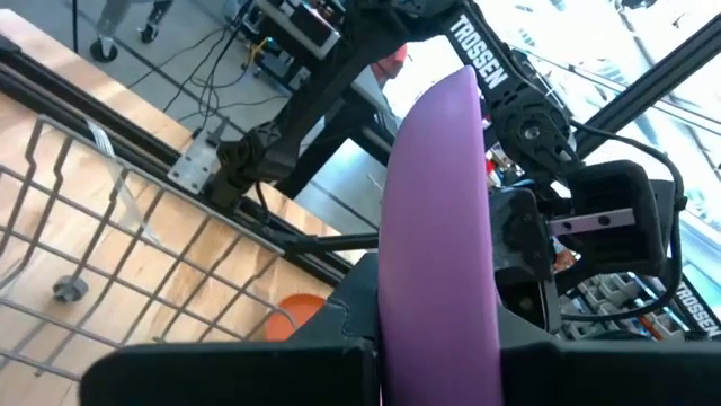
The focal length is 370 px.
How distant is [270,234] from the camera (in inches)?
24.21

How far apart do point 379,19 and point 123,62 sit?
2077 mm

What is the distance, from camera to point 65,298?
0.34 metres

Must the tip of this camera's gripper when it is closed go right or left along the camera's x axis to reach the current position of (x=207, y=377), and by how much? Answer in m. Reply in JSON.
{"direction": "left", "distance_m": 0.025}

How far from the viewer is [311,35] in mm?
960

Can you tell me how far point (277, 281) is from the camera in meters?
0.58

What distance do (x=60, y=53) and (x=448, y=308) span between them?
2.481 ft

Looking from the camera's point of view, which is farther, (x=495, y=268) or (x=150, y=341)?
(x=150, y=341)

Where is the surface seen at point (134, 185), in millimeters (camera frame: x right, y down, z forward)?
(-320, -29, 507)

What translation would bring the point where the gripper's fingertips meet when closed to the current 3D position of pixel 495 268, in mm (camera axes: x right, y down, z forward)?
(68, 18, 107)

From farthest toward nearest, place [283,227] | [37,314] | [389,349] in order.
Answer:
[283,227], [37,314], [389,349]

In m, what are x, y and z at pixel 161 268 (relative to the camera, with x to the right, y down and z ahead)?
(-0.249, 0.077, 0.449)

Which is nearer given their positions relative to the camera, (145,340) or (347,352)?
(347,352)

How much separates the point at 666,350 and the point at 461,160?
41mm

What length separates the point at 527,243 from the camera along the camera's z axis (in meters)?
0.22

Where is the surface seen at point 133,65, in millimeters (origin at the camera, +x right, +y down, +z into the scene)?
(-1265, -773, 1989)

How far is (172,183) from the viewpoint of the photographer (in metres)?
0.54

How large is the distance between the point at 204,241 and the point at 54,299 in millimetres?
199

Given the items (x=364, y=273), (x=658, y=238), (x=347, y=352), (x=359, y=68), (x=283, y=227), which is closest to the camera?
(x=347, y=352)

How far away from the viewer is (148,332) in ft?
1.26

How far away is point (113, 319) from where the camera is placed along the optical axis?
368 mm

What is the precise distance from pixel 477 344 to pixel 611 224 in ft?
0.66

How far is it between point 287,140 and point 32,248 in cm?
30.6

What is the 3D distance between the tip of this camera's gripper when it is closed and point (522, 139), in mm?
244

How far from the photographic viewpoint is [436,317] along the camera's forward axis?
0.06 m

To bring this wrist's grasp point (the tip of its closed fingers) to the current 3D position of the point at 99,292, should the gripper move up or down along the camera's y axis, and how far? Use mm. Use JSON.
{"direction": "down", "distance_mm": 70}

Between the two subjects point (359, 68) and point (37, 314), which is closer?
point (37, 314)
